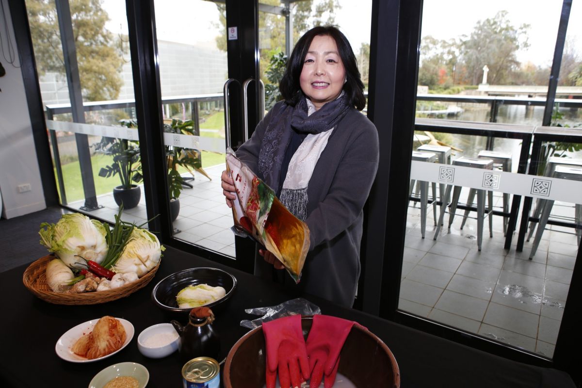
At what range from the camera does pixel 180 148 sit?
3.18 m

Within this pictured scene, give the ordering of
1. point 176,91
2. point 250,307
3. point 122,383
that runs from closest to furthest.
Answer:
point 122,383
point 250,307
point 176,91

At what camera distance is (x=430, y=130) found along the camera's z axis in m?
1.98

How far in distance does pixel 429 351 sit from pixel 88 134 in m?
3.81

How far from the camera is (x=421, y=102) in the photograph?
1.95 metres

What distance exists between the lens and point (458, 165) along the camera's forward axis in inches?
77.6

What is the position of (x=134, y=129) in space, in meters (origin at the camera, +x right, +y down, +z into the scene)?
(-1.35, -0.55, 3.35)

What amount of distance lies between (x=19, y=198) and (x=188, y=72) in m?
2.58

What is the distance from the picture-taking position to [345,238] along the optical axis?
1414mm

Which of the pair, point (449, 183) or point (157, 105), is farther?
point (157, 105)

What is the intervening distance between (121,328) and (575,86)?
1900 millimetres

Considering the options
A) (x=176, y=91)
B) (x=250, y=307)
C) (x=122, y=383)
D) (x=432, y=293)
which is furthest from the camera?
(x=176, y=91)

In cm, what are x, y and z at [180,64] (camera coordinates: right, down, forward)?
(-83, -97, 292)

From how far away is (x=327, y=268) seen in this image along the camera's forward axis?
1412 millimetres

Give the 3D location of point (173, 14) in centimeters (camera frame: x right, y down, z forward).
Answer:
(-86, -131, 284)

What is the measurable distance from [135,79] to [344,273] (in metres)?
2.39

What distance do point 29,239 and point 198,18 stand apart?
253 centimetres

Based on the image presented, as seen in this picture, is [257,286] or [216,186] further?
[216,186]

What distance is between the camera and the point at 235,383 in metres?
0.79

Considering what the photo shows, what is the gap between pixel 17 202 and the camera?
13.4ft

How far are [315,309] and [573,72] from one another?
146 cm

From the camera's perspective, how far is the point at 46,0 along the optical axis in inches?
147

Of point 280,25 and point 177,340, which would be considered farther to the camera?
point 280,25
